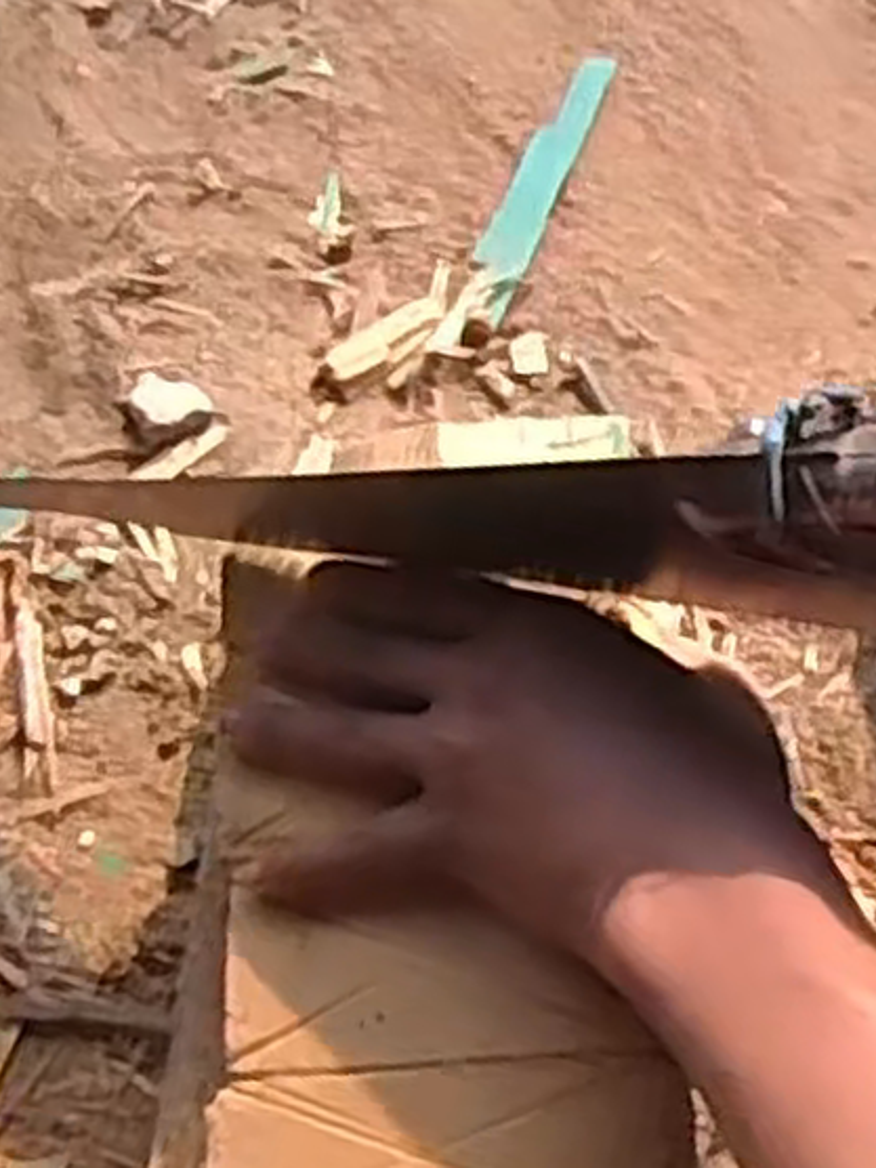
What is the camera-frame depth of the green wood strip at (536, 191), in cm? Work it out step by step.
Edges: (611, 58), (485, 309)
True size across the view ≈ 11.2 cm
Size in the image = √((611 - 485)² + (309 - 58)²) = 281 px
Focal length ≈ 1590 px
Distance from the camera = focal length · true size / size in the image = 1590 · 11.2 / 281 = 63.4 cm
